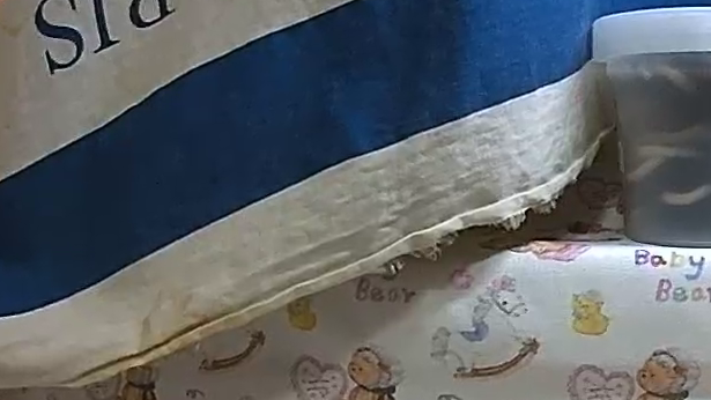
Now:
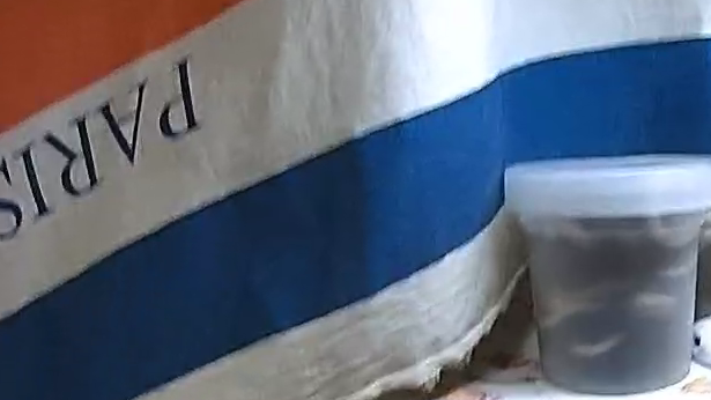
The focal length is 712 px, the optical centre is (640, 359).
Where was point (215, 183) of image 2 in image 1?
[298, 5]
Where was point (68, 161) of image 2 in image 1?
out of view
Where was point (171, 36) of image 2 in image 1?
out of view
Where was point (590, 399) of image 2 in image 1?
[682, 249]
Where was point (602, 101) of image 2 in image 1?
out of view
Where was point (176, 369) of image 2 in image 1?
[237, 198]
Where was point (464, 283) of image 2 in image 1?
[554, 122]
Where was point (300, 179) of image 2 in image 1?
[390, 1]
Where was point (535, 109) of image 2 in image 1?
out of view
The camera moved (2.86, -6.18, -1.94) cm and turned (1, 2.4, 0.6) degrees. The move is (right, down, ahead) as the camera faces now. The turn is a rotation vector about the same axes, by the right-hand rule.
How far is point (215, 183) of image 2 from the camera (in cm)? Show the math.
Same point in image 1: (298, 5)
Lens distortion: too large to triangulate
Depth by eye ≈ 24.9 cm
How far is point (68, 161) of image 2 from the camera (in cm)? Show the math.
Same point in image 1: out of view, so can't triangulate
Depth by eye ≈ 22.7 cm
